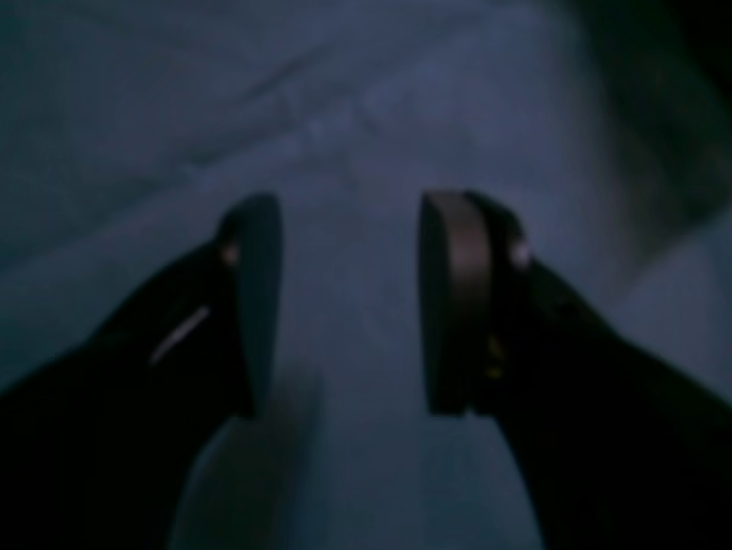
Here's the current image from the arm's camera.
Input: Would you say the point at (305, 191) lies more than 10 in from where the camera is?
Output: Nope.
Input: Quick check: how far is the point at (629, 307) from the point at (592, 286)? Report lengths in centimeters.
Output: Roughly 1.2 cm.
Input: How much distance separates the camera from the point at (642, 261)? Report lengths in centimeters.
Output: It's roughly 15.0 cm from the lens.
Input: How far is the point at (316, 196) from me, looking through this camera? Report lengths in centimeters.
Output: Approximately 16.1 cm.
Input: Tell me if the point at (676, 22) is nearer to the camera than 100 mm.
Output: Nope.
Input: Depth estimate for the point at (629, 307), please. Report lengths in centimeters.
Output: Approximately 15.1 cm.
